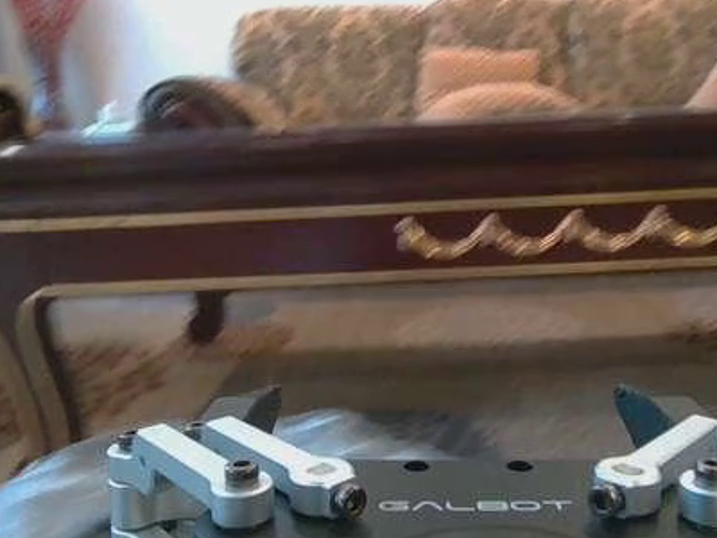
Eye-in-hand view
Q1. Work out whether the surface at <388, 67> or the surface at <646, 156> is the more distant one.
Options: the surface at <646, 156> | the surface at <388, 67>
A1. the surface at <388, 67>

Q2. I'd like the distance from the camera to the surface at <215, 117>.
Options: 7.0 feet | 3.9 feet
A2. 7.0 feet

Q3. From where this photo was taken, how far away is the surface at <189, 373>?
Options: 19.8 feet | 10.1 feet | 38.8 feet | 5.1 feet
A3. 5.1 feet

